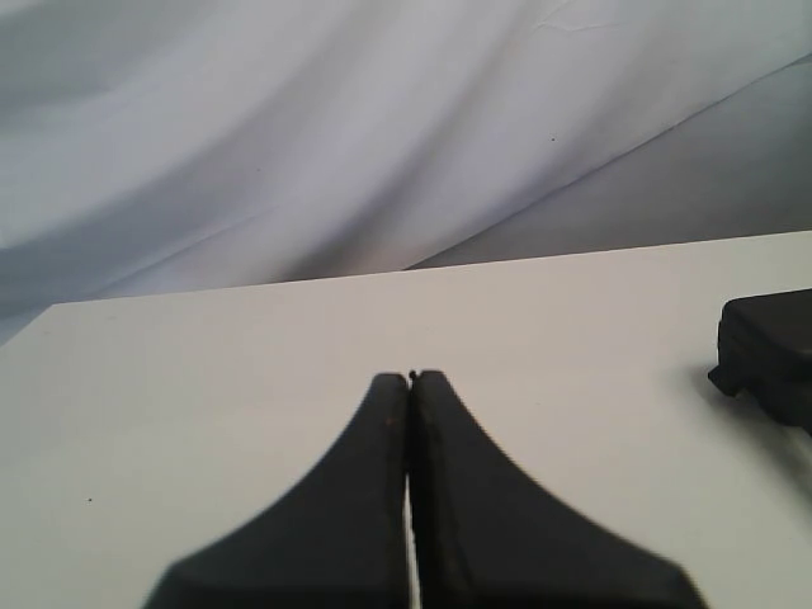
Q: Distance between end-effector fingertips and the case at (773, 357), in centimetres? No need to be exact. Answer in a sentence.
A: It measures 36 cm.
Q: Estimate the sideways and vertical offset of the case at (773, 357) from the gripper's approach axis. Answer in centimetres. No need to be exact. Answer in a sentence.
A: Move 23 cm right and 12 cm down.
